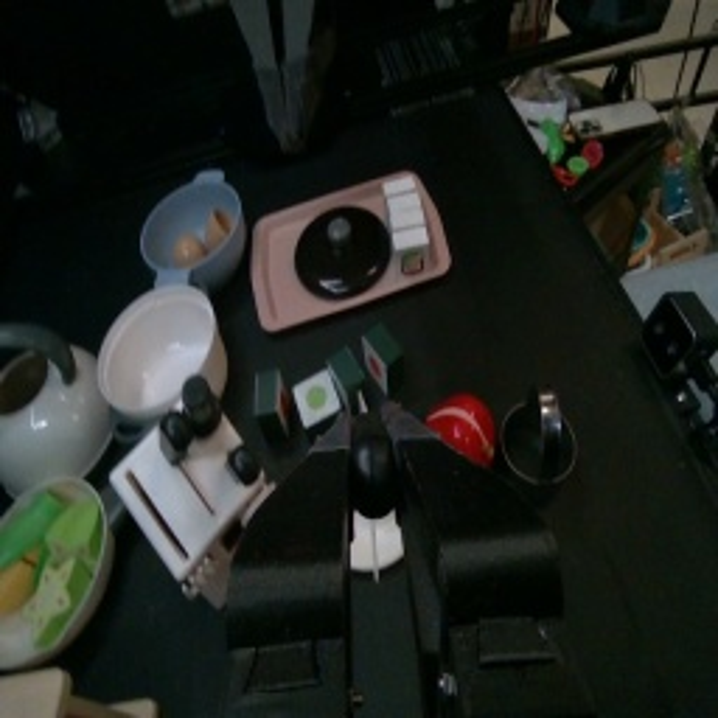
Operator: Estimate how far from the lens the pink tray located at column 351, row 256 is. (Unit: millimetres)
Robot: 479mm
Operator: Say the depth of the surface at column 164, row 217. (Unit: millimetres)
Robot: 511mm
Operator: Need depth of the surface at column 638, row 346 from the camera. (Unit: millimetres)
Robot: 402mm
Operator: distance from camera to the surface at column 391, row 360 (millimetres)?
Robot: 386mm
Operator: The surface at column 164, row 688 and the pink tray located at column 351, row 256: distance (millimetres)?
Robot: 339mm
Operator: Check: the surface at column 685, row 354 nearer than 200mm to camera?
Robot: no
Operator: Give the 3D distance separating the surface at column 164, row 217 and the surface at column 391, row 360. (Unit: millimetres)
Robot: 312mm
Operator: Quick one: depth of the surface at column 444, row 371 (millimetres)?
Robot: 416mm
